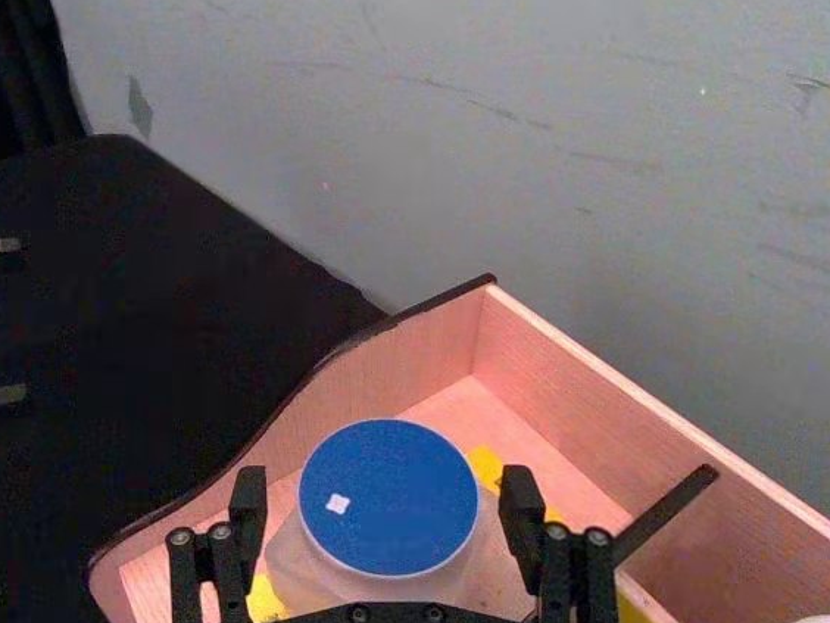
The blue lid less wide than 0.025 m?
No.

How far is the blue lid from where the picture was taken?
0.144 m.

